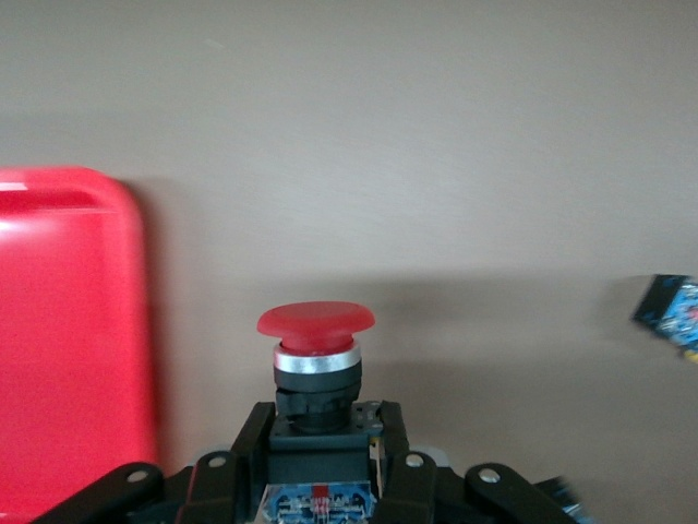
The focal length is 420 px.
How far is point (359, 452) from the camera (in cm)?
13.1
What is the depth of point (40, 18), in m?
0.28
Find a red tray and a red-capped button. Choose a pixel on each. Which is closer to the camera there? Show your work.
Red tray: pixel (76, 381), depth: about 29.1 cm
Red-capped button: pixel (311, 328), depth: about 13.4 cm
Compare the depths: 13.4 < 29.1
Closer: red-capped button
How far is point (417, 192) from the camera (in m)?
0.27
